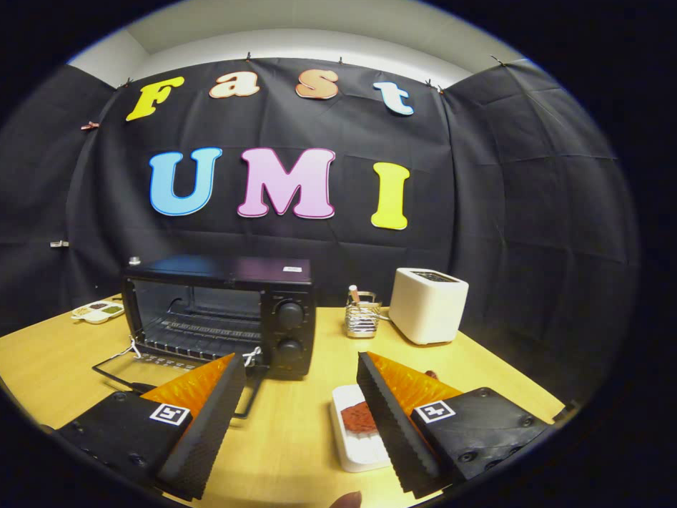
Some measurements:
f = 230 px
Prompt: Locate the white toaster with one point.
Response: x=428, y=306

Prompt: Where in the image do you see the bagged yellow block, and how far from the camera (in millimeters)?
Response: The camera can't see the bagged yellow block from here.

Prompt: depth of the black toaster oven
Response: 497 millimetres

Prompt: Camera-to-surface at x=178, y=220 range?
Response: 733 millimetres

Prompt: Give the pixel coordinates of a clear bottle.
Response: I can't see the clear bottle here.

